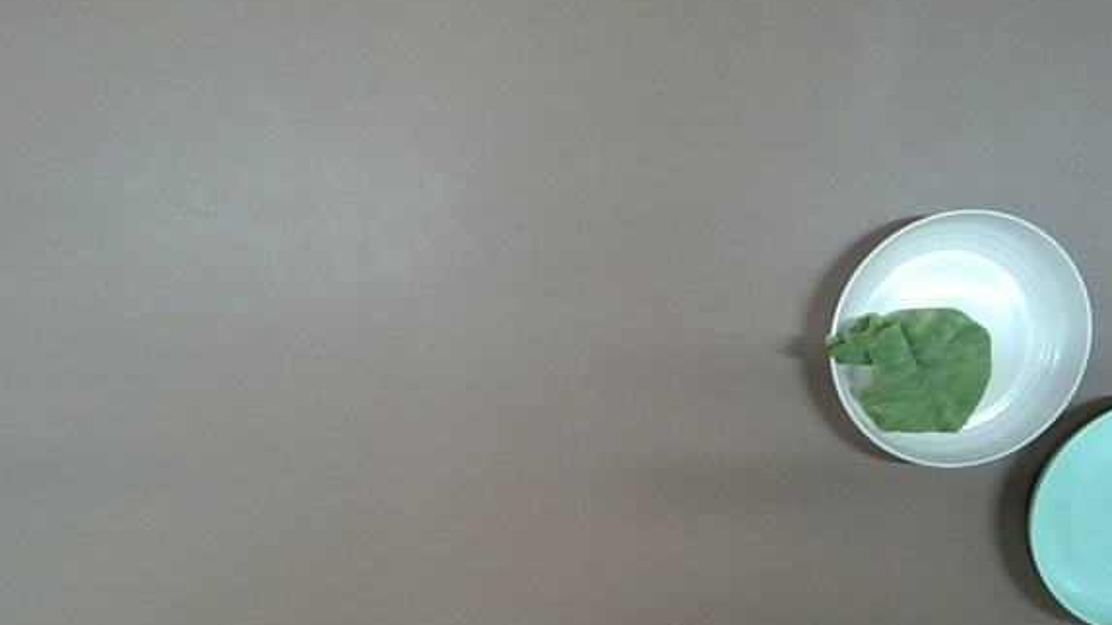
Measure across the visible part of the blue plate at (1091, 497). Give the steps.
Physical size ≈ 16.4 cm
Edges: (1088, 426), (1088, 622)
Size in the image = 622 − 426 = 196 px
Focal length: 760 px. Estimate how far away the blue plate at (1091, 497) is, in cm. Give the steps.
Distance = focal length × physical size ÷ size in the image = 760 × 16.4 ÷ 196 = 63.6 cm
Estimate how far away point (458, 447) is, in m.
0.622
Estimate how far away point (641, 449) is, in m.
0.618
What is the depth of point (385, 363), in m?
0.613
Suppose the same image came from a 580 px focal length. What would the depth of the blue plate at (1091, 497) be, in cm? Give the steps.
Distance = focal length × physical size ÷ size in the image = 580 × 16.4 ÷ 196 = 48.5 cm
